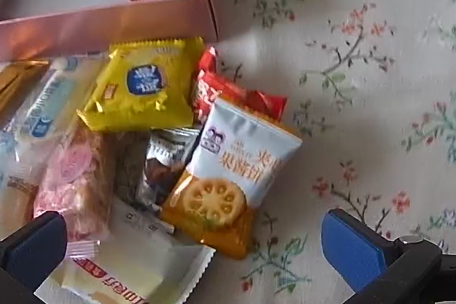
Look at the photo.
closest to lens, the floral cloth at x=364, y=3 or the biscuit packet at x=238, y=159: biscuit packet
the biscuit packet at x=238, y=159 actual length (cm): 7.2
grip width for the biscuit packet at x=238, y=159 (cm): 4.1
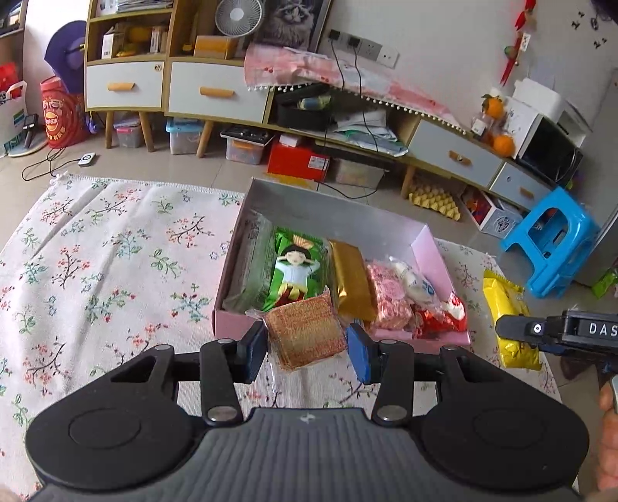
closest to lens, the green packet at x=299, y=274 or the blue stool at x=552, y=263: green packet
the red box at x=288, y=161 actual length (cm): 22.2
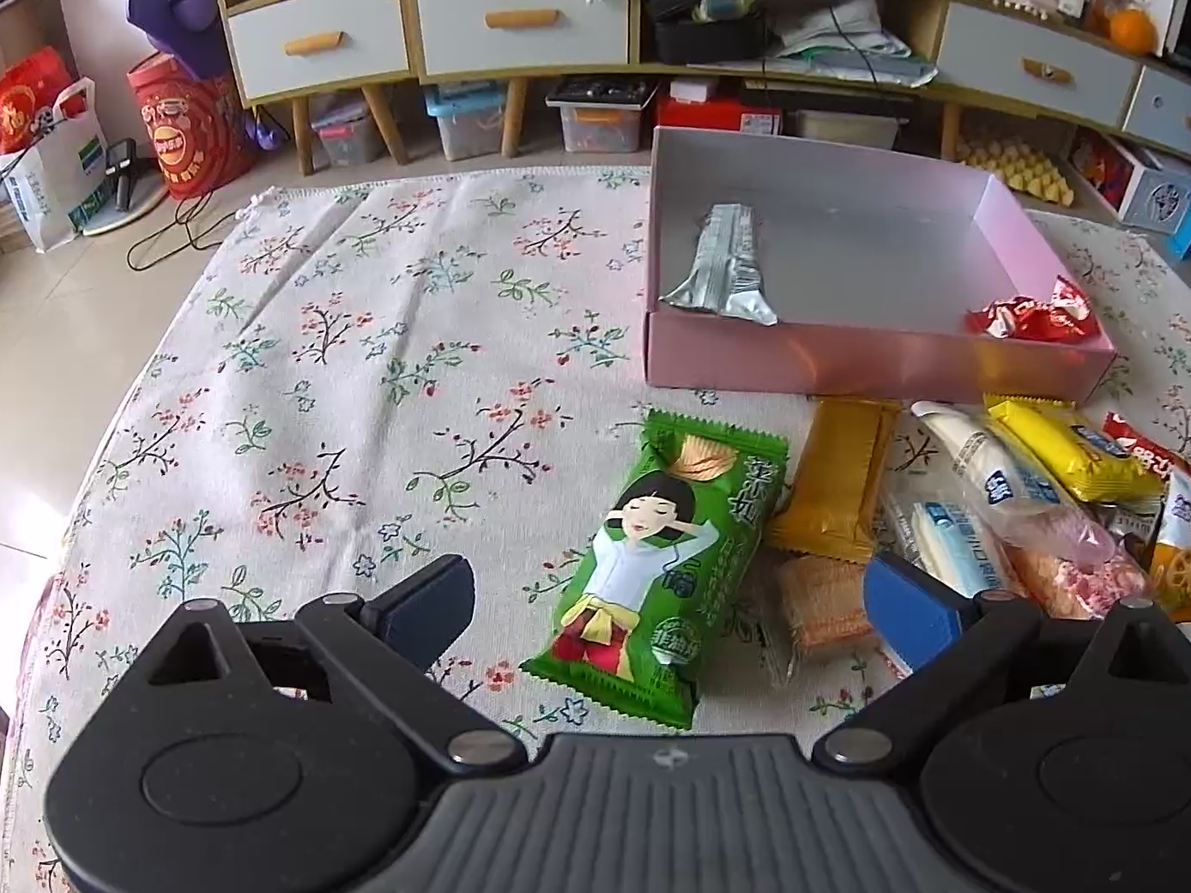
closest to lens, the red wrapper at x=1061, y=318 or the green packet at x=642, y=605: green packet
